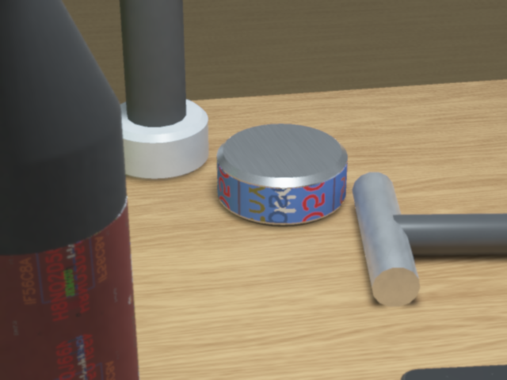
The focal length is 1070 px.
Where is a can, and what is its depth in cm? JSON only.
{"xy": [282, 174], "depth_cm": 66.3}
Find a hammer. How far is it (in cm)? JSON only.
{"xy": [414, 237], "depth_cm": 63.0}
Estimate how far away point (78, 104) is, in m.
0.364
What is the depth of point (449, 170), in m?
0.741
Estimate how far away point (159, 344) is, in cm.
57.1
